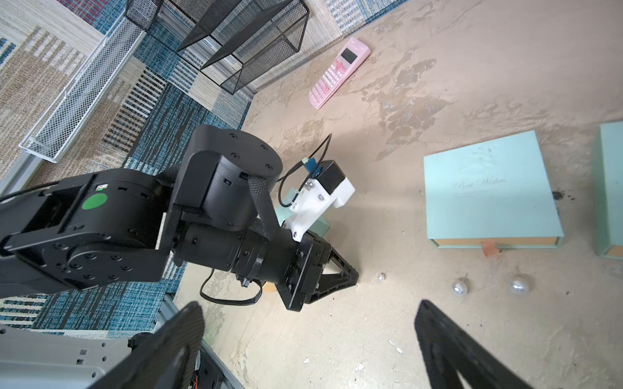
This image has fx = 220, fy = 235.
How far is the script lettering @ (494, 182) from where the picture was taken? Around 20.5 cm
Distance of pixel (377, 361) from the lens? Around 24.3 cm
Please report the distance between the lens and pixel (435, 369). Around 8.2 cm
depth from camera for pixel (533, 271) Around 19.1 cm
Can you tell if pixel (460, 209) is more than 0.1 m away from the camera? Yes
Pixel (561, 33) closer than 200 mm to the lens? No
